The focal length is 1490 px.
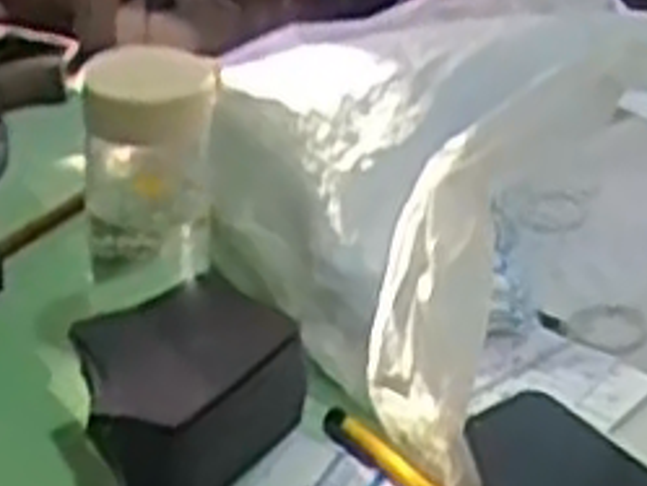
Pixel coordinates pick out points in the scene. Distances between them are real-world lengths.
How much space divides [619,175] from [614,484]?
20.1cm

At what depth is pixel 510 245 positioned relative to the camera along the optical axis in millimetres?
871

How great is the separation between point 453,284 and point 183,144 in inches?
5.91

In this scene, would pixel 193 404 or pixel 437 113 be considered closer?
pixel 193 404

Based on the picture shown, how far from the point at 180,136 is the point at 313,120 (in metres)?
0.07

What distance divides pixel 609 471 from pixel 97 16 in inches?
79.03

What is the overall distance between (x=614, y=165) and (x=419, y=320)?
223 mm

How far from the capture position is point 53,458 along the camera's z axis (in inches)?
27.39

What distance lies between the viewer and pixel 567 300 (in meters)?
0.86

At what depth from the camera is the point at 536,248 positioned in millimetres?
875

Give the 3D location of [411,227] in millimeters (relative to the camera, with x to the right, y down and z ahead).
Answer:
(41, -7, 687)

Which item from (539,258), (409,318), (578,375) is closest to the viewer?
(409,318)

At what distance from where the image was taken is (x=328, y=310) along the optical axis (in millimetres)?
749

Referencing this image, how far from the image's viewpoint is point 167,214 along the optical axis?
0.74 m

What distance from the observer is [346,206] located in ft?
2.32

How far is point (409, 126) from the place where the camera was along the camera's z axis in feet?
2.27

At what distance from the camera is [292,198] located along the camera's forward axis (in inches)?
29.59

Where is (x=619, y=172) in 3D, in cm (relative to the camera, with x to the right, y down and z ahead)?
(16.8, -4.0, 83.7)

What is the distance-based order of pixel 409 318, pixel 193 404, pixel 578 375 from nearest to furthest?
pixel 193 404
pixel 409 318
pixel 578 375

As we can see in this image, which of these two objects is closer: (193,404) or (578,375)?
(193,404)

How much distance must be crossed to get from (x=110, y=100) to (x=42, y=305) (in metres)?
0.16

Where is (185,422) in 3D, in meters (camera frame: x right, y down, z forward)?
(-0.055, 0.073, 0.615)
